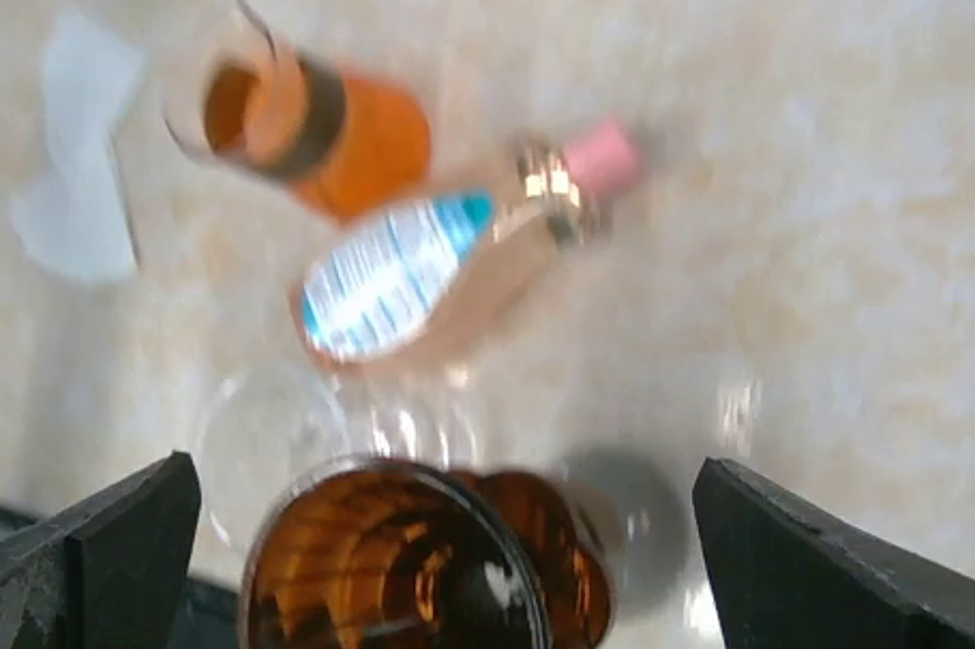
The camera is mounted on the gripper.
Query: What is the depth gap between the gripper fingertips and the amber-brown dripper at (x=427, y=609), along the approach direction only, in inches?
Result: 2.0 inches
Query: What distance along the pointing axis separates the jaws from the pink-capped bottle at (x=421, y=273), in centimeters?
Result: 23.0 centimeters
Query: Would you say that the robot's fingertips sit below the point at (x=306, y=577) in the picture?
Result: no
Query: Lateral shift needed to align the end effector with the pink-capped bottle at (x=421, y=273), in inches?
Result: left by 0.7 inches
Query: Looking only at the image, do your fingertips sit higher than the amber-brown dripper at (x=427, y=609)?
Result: yes
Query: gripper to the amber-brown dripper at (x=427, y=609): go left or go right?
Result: left
